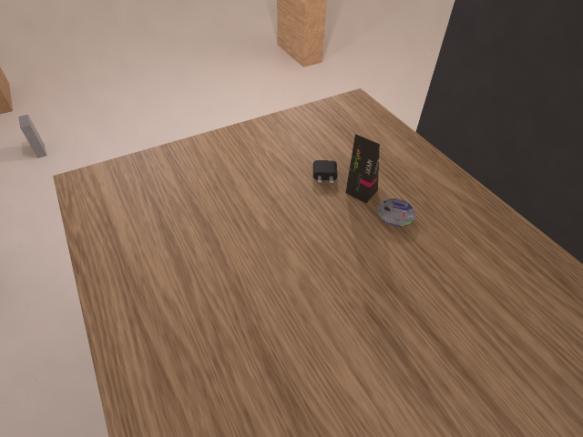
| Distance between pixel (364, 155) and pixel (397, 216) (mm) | 125 millimeters |
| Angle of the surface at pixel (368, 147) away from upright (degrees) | 0° |
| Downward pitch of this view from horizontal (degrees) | 48° |
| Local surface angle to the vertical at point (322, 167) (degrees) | 88° |
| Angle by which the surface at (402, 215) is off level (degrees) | 1° |
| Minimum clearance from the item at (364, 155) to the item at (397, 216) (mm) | 23 millimeters |
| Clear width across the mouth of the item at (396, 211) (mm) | 61 millimeters |
